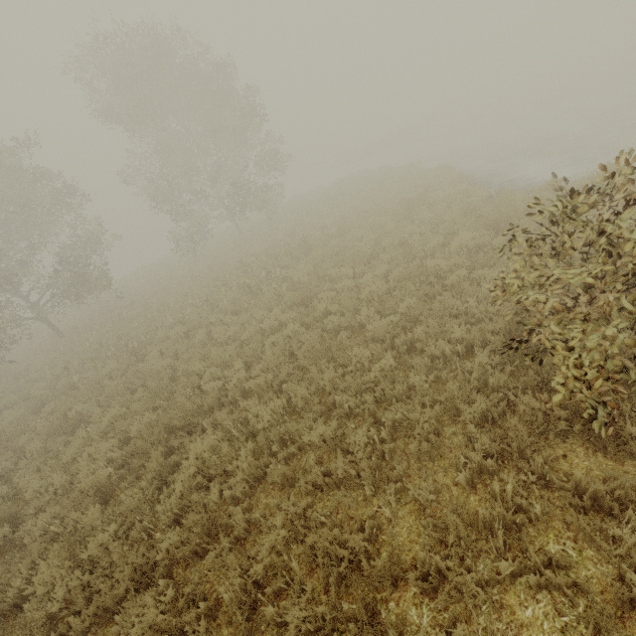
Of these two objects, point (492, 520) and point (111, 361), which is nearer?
point (492, 520)

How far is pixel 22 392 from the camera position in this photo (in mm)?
13359

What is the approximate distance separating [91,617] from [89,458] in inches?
152

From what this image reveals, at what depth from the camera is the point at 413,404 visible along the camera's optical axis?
16.3 feet

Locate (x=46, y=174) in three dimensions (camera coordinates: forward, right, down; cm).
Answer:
(1806, -1544, -816)

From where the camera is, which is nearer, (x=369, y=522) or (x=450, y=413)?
(x=369, y=522)

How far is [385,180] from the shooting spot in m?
21.7

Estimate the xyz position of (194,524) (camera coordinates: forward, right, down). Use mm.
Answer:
(4539, -1766, 2943)

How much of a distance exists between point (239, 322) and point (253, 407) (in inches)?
188

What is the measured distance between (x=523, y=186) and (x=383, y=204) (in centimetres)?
596

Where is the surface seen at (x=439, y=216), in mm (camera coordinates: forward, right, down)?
(11281, 4319, -3614)

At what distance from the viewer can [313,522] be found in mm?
4164

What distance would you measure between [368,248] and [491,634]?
34.8 ft

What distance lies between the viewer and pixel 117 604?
432 centimetres

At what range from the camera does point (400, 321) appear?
715 cm

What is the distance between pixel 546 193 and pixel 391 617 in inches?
429

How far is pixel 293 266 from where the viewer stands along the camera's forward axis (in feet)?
43.8

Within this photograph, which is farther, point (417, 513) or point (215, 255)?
point (215, 255)

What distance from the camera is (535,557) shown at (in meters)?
2.92

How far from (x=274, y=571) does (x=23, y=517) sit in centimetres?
648

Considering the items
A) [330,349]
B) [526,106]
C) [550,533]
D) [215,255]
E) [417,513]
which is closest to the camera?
[550,533]

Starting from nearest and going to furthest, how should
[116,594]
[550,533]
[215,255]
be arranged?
1. [550,533]
2. [116,594]
3. [215,255]

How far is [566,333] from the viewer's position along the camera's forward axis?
3566 mm
